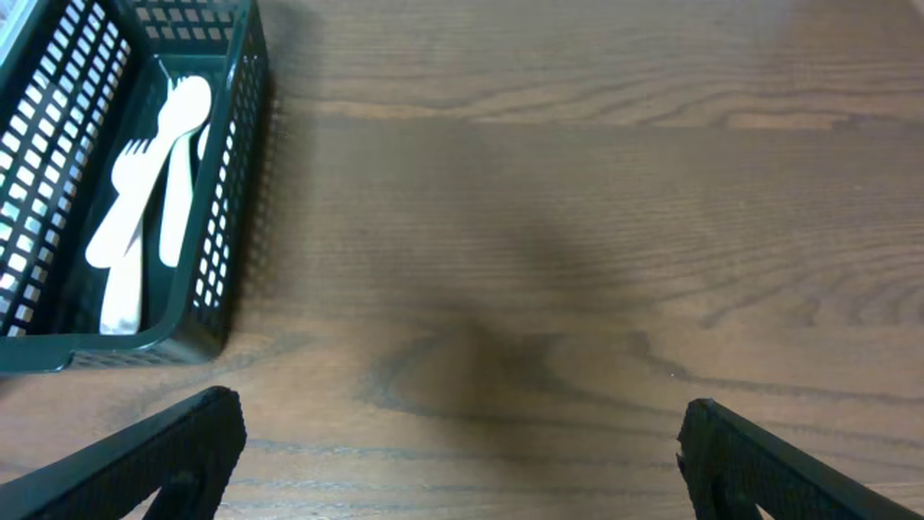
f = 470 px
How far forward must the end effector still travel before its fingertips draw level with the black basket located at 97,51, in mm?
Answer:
284 millimeters
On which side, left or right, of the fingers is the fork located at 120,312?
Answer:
Left
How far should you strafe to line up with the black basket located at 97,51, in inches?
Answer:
10.1 inches to the left
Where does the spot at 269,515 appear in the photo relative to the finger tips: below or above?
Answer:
Below
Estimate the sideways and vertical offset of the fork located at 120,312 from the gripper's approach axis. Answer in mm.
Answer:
203 millimeters to the left, 74 millimeters down
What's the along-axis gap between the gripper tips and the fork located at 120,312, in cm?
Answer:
16.6 centimeters
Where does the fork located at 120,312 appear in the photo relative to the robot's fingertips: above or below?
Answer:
Above
